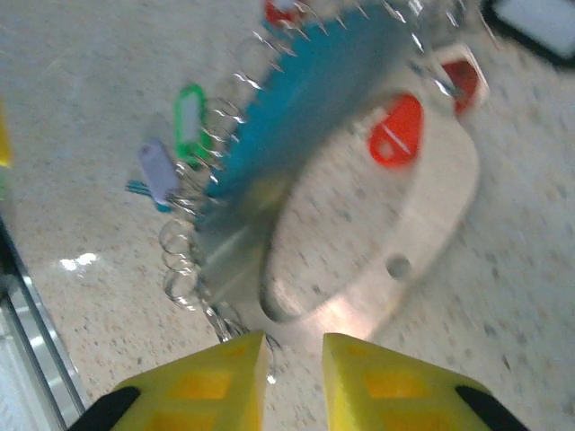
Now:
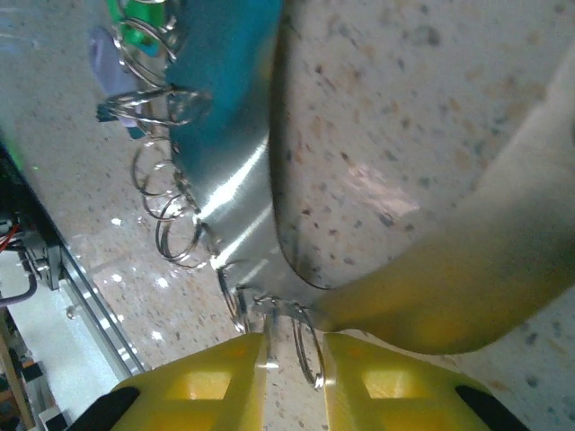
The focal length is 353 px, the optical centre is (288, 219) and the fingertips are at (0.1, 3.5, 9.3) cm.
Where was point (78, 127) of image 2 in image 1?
[99, 188]
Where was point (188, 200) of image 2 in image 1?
[194, 262]
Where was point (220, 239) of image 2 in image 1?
[211, 287]
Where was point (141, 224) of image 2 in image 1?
[138, 269]
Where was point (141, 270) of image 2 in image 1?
[120, 305]
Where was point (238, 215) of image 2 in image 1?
[232, 265]
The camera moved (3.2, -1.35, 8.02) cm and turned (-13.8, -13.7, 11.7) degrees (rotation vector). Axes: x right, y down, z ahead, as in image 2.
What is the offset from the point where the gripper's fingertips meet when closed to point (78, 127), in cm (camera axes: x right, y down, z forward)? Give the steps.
Match in image 1: (99, 188)
Lens distortion: small
Corrected for the turn = (99, 188) rotated by (13.8, 13.7, -11.7) degrees = (181, 136)
Shift in x = 181 − 78 = 103 px
Pixels from centre = 181 − 288 = -107 px
Depth = (focal length × move right − pixels from centre × move ahead) ÷ shift = (353 × 3.2 − (-107) × 8.02) ÷ 103 = (1129.6 − (-858.14)) ÷ 103 = 1987.74 ÷ 103 = 19.3 cm
Right of the camera = (x − centre x) × depth ÷ focal length = (78 − 288) × 19.3 ÷ 353 = -11.5 cm
Down from the camera = (y − centre y) × depth ÷ focal length = (127 − 219) × 19.3 ÷ 353 = -5.0 cm
Offset = (right, down, depth) − fingertips = (-11.5, -5.0, 19.3) − (0.1, 3.5, 9.3) = (-11.6, -8.5, 10.0) cm
Would closing now pinch that exact spot? no
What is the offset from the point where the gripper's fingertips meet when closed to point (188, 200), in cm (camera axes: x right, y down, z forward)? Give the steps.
Match in image 1: (194, 262)
Lens distortion: small
Corrected for the turn = (194, 262) rotated by (13.8, 13.7, -11.7) degrees = (282, 186)
Shift in x = 282 − 188 = 94 px
Pixels from centre = 282 − 288 = -6 px
Depth = (focal length × move right − pixels from centre × move ahead) ÷ shift = (353 × 3.2 − (-6) × 8.02) ÷ 94 = (1129.6 − (-48.12)) ÷ 94 = 1177.72 ÷ 94 = 12.5 cm
Right of the camera = (x − centre x) × depth ÷ focal length = (188 − 288) × 12.5 ÷ 353 = -3.5 cm
Down from the camera = (y − centre y) × depth ÷ focal length = (200 − 219) × 12.5 ÷ 353 = -0.7 cm
Offset = (right, down, depth) − fingertips = (-3.5, -0.7, 12.5) − (0.1, 3.5, 9.3) = (-3.6, -4.2, 3.2) cm
Would closing now pinch that exact spot? no
